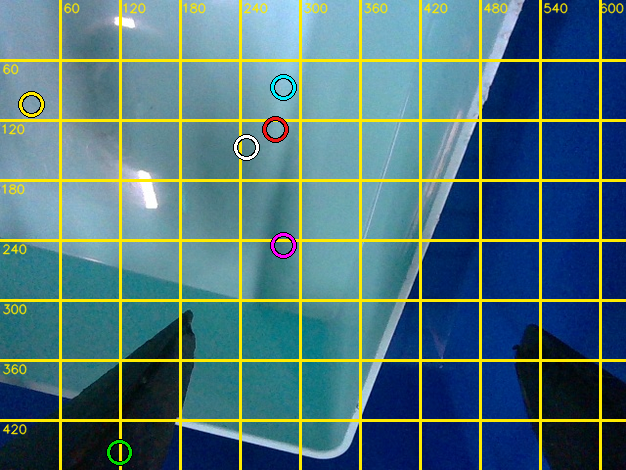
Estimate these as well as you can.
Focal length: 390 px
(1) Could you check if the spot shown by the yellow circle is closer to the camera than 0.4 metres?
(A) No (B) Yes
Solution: B
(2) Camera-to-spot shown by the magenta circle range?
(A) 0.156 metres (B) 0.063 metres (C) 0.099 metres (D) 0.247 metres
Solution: D
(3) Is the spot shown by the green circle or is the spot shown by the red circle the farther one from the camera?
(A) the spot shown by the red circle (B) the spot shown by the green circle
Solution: A
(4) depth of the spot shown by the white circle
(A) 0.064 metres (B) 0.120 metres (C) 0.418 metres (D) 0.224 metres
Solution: D
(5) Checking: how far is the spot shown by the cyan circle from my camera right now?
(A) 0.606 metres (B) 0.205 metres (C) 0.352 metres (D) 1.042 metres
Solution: B
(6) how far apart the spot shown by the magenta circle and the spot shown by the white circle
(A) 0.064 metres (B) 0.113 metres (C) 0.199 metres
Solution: A
